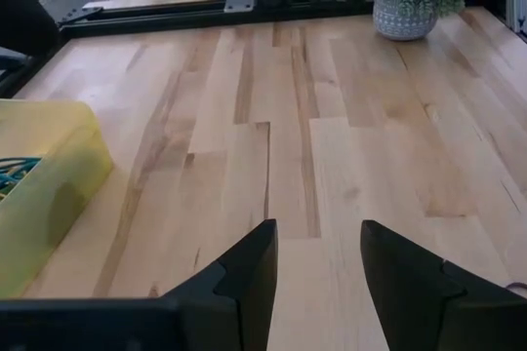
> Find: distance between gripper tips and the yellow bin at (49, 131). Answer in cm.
About 33.3 cm from the yellow bin at (49, 131).
